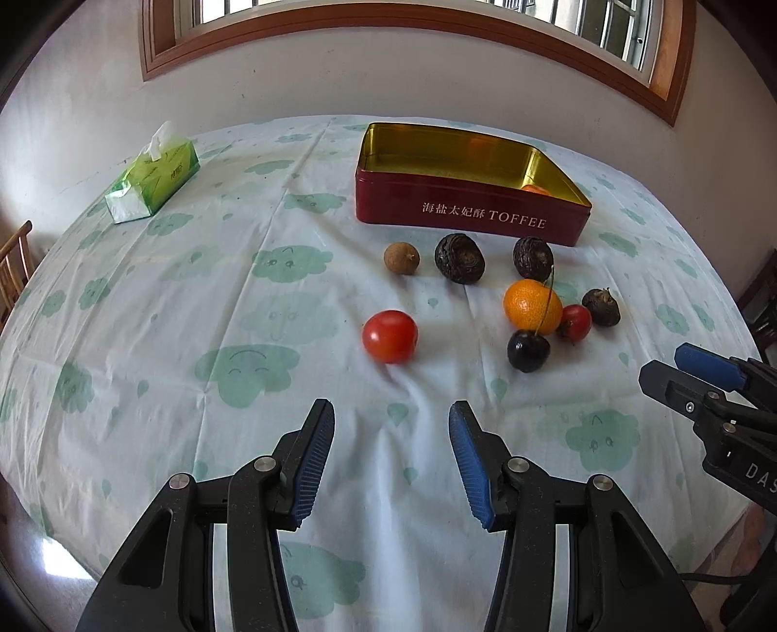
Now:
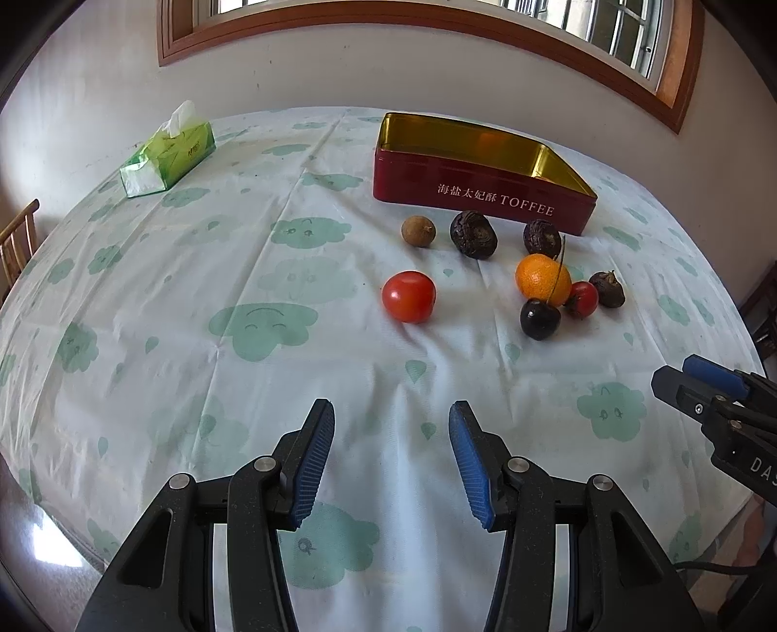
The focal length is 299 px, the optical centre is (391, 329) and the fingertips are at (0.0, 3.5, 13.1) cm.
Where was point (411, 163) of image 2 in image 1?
[393, 182]
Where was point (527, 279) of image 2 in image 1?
[515, 309]
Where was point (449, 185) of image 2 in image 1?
[434, 204]
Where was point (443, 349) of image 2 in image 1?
[426, 389]
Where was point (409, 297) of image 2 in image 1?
[389, 339]
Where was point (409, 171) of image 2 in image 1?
[392, 189]
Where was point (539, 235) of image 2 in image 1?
[530, 254]
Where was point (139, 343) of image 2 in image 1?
[131, 386]
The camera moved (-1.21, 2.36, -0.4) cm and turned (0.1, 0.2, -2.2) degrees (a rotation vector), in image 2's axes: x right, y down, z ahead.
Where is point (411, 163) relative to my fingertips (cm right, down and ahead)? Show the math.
In image 1: (393, 182)
Lens distortion: too large to triangulate
Depth ≈ 23.0 cm
Right of the camera ≈ 1.8 cm
Down from the camera ≈ -14.3 cm
Offset = (right, down, depth) − fingertips = (1.8, -14.3, 23.0) − (0.0, 3.5, 13.1) = (1.8, -17.8, 9.9) cm
Is that point where the fingertips would close? no
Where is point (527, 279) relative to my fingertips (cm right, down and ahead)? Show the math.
In image 1: (515, 309)
Lens distortion: too large to triangulate
Depth ≈ 18.3 cm
Right of the camera ≈ 9.1 cm
Down from the camera ≈ -3.3 cm
Offset = (right, down, depth) − fingertips = (9.1, -3.3, 18.3) − (0.0, 3.5, 13.1) = (9.1, -6.8, 5.2) cm
Is that point where the fingertips would close? no
